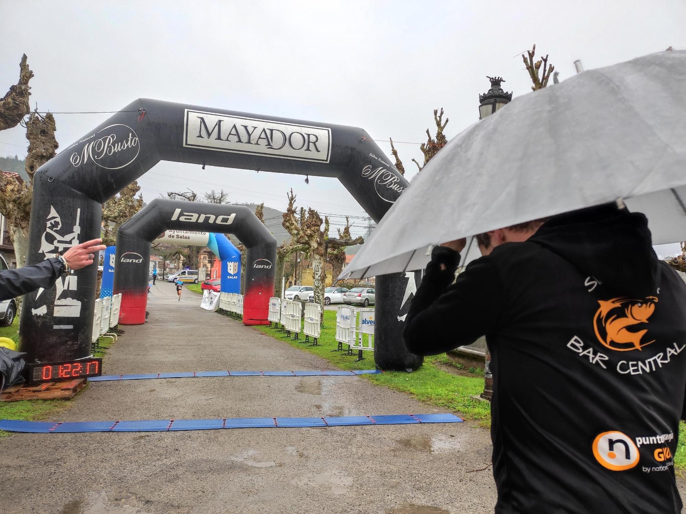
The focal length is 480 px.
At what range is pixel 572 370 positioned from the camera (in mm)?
1316

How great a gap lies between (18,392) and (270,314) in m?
11.3

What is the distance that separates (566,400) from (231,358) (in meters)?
9.99

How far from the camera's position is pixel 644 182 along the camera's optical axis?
1.07m

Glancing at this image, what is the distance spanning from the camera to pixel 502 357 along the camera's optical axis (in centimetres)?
141

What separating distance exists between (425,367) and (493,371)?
27.9 feet

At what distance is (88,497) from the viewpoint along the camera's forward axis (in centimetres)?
372

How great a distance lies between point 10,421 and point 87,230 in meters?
3.05

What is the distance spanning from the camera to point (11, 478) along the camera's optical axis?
400cm

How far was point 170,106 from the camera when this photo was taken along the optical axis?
320 inches

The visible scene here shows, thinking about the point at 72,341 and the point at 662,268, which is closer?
the point at 662,268

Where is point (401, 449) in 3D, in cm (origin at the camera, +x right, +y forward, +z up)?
(60, 495, -199)

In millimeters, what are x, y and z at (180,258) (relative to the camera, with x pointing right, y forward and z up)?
(-25274, 74559, -214)

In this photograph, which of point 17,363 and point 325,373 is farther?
point 325,373

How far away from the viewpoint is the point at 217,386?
7.81m

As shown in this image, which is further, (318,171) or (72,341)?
(318,171)

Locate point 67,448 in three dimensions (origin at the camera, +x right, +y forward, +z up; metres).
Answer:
(-2.73, 4.76, -1.90)

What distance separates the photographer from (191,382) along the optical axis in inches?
319

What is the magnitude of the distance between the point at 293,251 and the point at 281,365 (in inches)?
608

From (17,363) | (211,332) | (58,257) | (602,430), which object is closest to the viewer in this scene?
(602,430)

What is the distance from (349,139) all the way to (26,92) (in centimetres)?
944

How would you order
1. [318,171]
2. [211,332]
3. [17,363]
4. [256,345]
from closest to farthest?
[17,363], [318,171], [256,345], [211,332]

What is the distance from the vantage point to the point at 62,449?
4.73 metres
